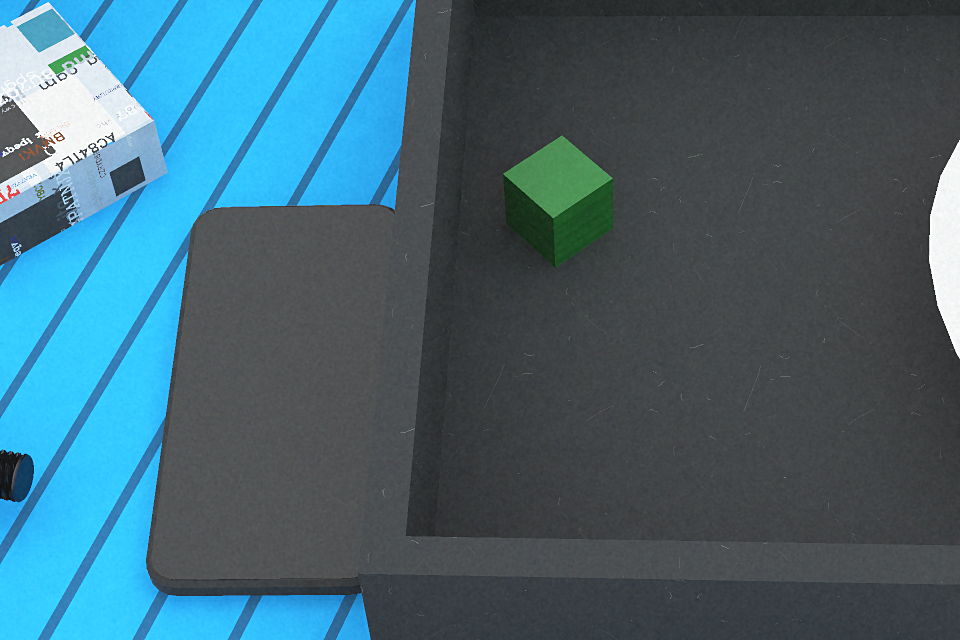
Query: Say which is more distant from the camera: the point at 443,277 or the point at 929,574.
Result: point at 443,277
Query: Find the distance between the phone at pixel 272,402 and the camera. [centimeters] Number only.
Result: 69.6
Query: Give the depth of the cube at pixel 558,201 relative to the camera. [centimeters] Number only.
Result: 71.4
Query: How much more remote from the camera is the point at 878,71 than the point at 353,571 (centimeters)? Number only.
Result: 12.3
